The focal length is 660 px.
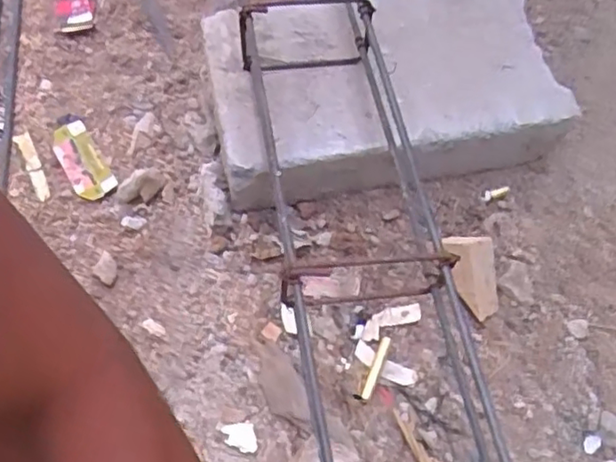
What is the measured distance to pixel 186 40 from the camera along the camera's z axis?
730 mm

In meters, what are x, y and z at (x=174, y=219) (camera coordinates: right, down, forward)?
(-0.129, -0.011, 0.629)

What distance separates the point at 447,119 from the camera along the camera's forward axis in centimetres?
59.3

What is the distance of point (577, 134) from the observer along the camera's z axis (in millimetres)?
661

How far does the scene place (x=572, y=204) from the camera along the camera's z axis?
63.3 centimetres

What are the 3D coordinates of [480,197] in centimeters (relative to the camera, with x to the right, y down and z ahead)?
(16.2, -3.1, 63.4)

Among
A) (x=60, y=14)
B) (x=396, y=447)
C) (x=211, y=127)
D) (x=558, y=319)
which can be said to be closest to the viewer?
(x=396, y=447)

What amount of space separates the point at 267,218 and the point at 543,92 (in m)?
0.272

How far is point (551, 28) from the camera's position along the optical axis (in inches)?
28.11

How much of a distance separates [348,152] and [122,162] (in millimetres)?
237

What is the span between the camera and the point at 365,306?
0.587 metres

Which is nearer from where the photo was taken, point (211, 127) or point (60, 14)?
point (211, 127)

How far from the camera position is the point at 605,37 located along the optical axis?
0.692 meters

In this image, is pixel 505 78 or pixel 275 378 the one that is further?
pixel 505 78

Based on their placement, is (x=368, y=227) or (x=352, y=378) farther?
(x=368, y=227)

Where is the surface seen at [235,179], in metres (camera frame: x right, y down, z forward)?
(-0.066, -0.046, 0.587)

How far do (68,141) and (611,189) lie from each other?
21.05 inches

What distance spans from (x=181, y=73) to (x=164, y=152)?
0.106 meters

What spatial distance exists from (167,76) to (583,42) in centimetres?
43.8

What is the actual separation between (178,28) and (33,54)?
0.164 m

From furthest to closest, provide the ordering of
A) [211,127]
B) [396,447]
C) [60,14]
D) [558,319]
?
[60,14], [211,127], [558,319], [396,447]

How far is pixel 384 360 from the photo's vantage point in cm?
57.2

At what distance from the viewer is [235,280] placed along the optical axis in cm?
60.1
